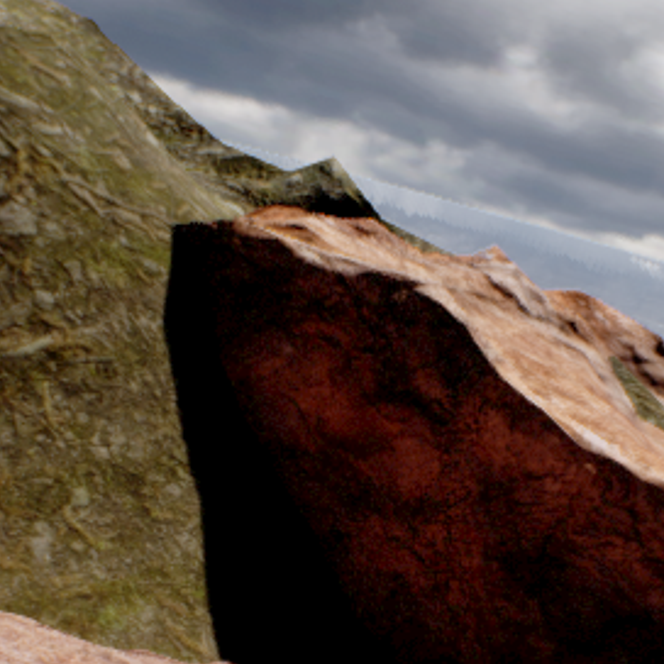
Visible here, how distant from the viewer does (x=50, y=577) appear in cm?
1822

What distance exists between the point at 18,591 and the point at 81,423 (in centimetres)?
556

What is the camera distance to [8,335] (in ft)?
73.9

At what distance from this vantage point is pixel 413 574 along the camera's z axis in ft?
71.3

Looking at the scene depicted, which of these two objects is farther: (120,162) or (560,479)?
(120,162)

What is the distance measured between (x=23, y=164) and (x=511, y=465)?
17651mm

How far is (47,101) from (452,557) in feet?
68.5

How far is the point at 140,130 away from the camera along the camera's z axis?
32.9m

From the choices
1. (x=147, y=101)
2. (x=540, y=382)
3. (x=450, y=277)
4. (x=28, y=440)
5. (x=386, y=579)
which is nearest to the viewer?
(x=28, y=440)

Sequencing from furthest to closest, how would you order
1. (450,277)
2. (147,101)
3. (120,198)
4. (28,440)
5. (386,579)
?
(147,101) → (450,277) → (120,198) → (386,579) → (28,440)

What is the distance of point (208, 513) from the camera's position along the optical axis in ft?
72.6

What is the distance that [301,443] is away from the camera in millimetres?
24721

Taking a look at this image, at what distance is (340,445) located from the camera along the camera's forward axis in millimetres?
24179

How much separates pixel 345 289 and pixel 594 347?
16177 mm

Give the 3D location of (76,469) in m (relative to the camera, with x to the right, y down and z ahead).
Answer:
(-6.78, 3.82, 20.87)

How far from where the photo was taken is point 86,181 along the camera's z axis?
27829 mm

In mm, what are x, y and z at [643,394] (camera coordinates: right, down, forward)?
(14572, 3101, 36115)

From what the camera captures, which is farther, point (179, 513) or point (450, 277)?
point (450, 277)

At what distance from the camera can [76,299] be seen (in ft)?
80.1

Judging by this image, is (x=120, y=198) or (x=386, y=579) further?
(x=120, y=198)

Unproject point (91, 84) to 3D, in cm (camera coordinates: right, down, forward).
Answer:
(-870, -851, 3191)

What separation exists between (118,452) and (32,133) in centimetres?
1167

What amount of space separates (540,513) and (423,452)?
3.89m
